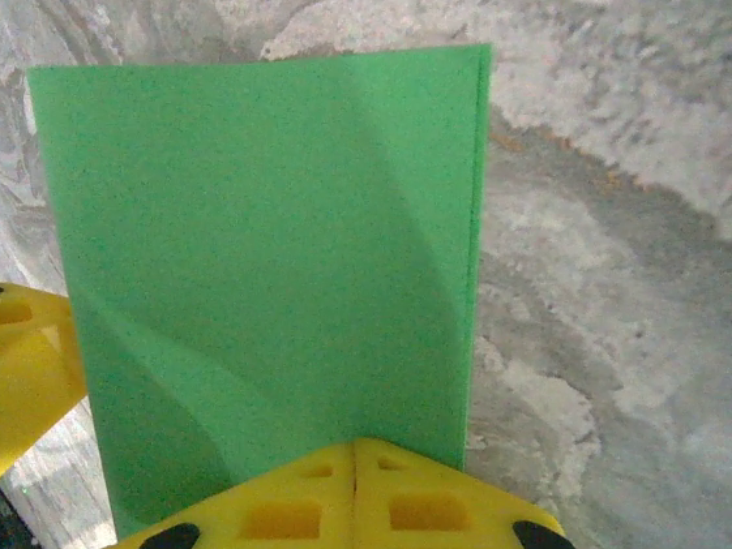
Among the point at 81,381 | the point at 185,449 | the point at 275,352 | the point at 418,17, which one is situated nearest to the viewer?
the point at 418,17

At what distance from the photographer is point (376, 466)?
8.0cm

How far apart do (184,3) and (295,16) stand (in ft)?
0.099

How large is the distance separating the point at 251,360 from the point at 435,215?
5.0 centimetres

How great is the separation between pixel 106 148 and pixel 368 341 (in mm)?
65

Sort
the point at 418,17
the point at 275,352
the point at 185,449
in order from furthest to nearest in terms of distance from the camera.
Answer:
1. the point at 185,449
2. the point at 275,352
3. the point at 418,17

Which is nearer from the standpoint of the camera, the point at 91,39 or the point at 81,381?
the point at 91,39

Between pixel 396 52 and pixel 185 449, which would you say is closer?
pixel 396 52

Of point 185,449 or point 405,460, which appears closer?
point 405,460

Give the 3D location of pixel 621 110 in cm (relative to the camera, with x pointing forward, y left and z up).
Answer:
(5.3, -2.6, 1.7)

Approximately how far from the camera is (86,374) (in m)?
0.116

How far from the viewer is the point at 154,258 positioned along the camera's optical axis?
102mm

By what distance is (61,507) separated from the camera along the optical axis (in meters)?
0.277

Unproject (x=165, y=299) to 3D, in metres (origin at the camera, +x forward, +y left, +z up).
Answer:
(0.104, 0.041, -0.005)

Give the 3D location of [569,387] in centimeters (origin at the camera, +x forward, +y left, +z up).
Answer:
(6.5, -2.6, -1.4)

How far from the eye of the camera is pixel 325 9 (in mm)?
73

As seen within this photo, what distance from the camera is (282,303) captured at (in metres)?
0.091

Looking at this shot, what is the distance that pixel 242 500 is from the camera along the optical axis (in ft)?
0.230

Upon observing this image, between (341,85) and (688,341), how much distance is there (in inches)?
2.13

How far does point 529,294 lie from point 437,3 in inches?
1.48

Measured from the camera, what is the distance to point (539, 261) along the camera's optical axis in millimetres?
63

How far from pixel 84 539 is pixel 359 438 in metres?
0.252

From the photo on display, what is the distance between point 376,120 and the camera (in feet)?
0.232
